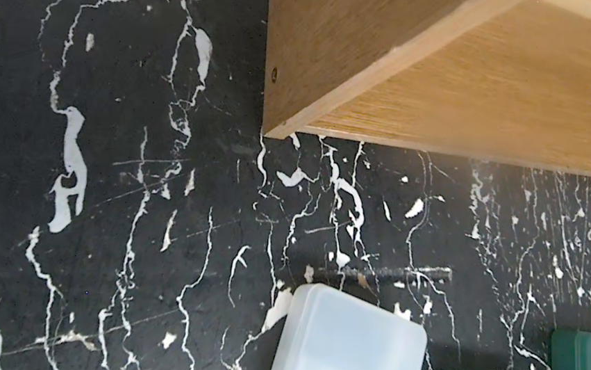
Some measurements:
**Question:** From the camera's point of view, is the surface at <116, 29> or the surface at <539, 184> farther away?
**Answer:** the surface at <539, 184>

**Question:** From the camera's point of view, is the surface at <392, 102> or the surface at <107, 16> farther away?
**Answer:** the surface at <392, 102>

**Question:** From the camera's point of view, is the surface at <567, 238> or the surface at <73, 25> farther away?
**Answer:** the surface at <567, 238>

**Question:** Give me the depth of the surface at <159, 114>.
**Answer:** 231 mm

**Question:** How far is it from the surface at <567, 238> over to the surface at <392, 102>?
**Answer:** 175 mm

